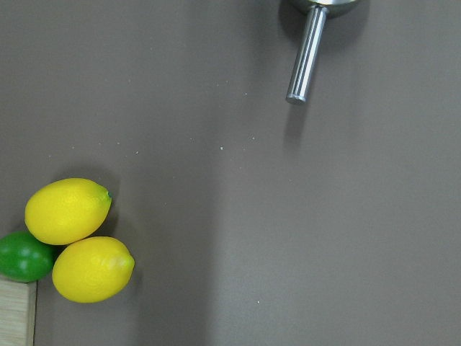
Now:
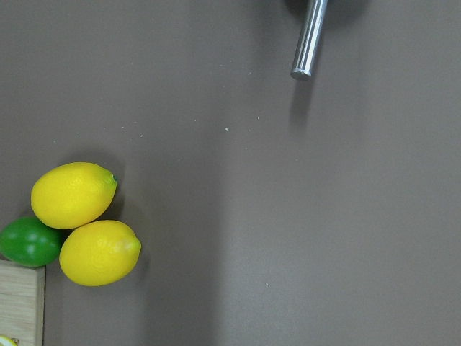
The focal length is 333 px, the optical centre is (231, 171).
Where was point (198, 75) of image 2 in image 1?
[194, 94]
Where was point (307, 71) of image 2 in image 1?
[301, 97]
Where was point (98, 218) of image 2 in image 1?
[92, 234]
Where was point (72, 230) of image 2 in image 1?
[66, 246]
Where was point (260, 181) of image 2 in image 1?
[253, 200]
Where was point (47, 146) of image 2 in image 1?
[42, 160]
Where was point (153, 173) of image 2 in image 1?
[147, 189]
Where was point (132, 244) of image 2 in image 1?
[125, 262]
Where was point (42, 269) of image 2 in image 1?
[33, 284]
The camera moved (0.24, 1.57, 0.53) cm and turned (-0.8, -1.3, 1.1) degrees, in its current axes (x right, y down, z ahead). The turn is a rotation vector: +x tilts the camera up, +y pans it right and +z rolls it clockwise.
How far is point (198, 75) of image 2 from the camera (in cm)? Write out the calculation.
In image 1: (194, 94)
Lens distortion: small
Without the rotation = (194, 94) rotated by (0.8, 1.3, -1.1) degrees = (200, 90)
Parallax in y = 90 - 75 = 15 px
Pixels from centre = 90 - 171 = -81 px
Depth = (focal length · move down - pixels from centre · move ahead) / parallax = (333 · 1.57 - (-81) · 0.53) / 15 = (522.81 - (-42.93)) / 15 = 565.74 / 15 = 37.7 cm
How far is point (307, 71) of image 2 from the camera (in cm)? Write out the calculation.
In image 1: (301, 97)
Lens distortion: small
Without the rotation = (301, 97) rotated by (0.8, 1.3, -1.1) degrees = (308, 90)
Parallax in y = 90 - 71 = 19 px
Pixels from centre = 90 - 171 = -81 px
Depth = (focal length · move down - pixels from centre · move ahead) / parallax = (333 · 1.57 - (-81) · 0.53) / 19 = (522.81 - (-42.93)) / 19 = 565.74 / 19 = 29.8 cm
